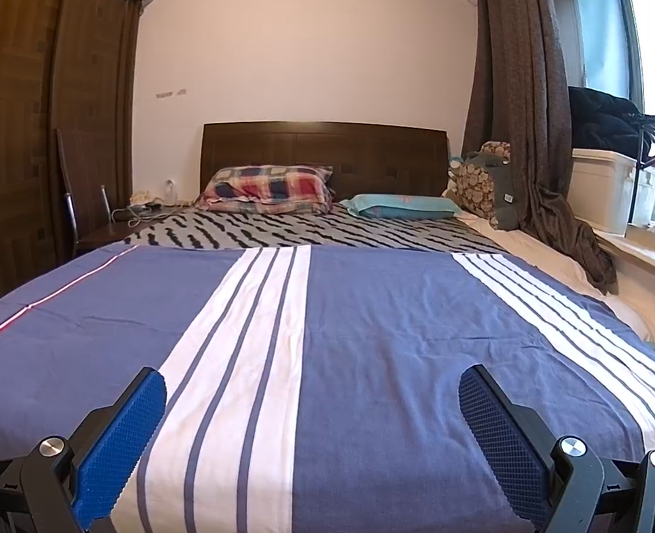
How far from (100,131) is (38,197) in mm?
660

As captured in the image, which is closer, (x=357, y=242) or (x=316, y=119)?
(x=357, y=242)

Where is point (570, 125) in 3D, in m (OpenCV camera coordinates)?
(1.040, -0.597, 1.214)

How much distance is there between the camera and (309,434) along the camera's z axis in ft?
1.15

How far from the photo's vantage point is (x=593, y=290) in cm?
95.2

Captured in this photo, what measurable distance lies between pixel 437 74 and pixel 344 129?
0.71m

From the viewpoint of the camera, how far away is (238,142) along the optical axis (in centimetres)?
203.8

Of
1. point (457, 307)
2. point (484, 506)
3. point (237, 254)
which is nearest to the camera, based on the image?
point (484, 506)

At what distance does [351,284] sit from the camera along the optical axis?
2.672ft

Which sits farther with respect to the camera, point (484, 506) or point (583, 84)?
point (583, 84)

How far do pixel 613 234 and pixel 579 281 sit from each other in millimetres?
298

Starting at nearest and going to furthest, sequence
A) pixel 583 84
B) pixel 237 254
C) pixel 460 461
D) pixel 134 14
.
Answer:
pixel 460 461
pixel 237 254
pixel 583 84
pixel 134 14

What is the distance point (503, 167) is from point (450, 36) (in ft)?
3.24

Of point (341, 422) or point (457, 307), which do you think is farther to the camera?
point (457, 307)

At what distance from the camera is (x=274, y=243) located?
1.23 metres

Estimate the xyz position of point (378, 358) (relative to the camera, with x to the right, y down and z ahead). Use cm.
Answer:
(7.4, 13.0, 50.7)

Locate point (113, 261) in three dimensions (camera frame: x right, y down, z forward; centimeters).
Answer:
(-61.4, -1.5, 91.8)

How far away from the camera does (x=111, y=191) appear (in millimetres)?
1977

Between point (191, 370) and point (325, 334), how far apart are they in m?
0.22

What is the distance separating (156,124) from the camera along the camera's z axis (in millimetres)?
2064

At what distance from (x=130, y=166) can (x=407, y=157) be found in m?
1.79

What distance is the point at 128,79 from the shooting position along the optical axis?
75.59 inches

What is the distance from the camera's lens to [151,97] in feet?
6.61
